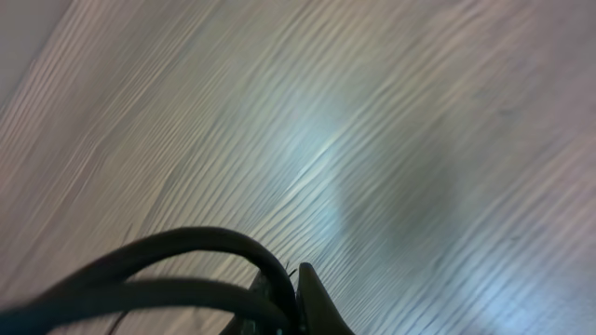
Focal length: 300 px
(1) For this image, determine the depth of the spot at pixel 23,181. Report lengths in centimetres.
Solution: 40.8 cm
(2) How far apart, point to point, are the spot at pixel 34,192 and the spot at pixel 238,101? Report lengths in centimetres.
Solution: 31.2 cm
(3) Camera-to-spot at pixel 34,192 range? Report lengths in centimetres.
Solution: 40.5 cm
